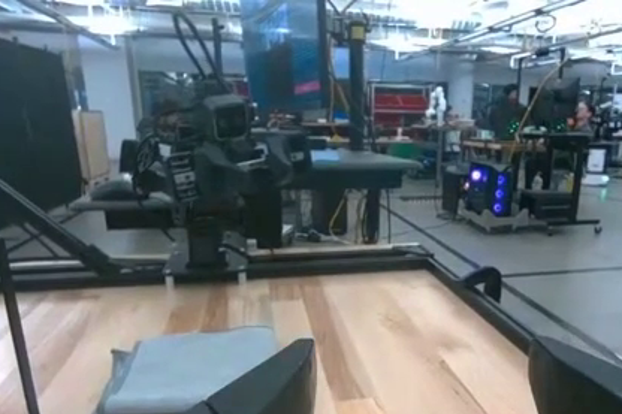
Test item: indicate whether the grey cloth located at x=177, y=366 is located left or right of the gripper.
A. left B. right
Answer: A
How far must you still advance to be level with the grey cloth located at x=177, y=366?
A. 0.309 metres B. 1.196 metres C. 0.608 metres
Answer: A
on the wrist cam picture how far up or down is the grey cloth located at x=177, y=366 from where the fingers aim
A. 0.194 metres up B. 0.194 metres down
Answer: B
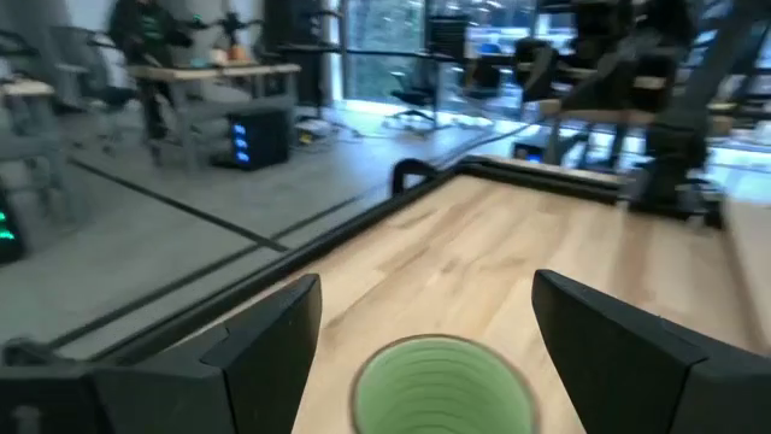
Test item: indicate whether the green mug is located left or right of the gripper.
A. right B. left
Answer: A
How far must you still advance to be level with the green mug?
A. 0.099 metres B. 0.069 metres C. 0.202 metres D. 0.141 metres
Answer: B
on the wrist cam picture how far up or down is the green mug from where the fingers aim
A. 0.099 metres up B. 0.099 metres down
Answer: B
